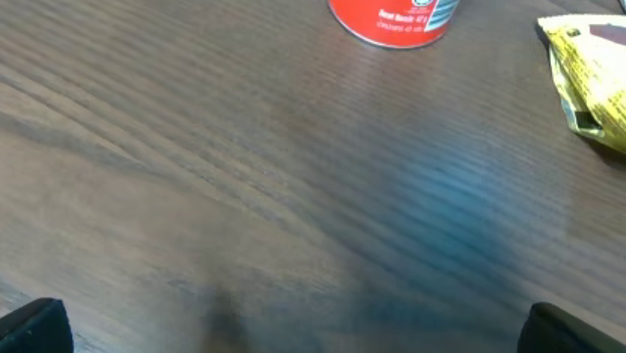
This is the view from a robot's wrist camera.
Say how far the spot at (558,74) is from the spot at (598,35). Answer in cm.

The real-world distance between the spot at (558,74) and the spot at (598,35) is approximately 2.5 centimetres.

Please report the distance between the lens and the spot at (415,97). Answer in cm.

Relative to the camera, the spot at (415,97) sits at a depth of 23.2 centimetres.

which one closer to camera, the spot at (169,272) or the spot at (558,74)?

Of the spot at (558,74) and the spot at (169,272), the one nearer the lens is the spot at (169,272).

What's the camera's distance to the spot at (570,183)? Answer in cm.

In this image, the depth of the spot at (570,183) is roughly 22.2 centimetres.

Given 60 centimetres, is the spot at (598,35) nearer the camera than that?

yes

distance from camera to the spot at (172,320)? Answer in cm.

From the lens, the spot at (172,320) is about 17.3 centimetres away.

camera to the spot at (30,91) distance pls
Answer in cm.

Looking through the camera, the spot at (30,91) is about 20.5 centimetres away.

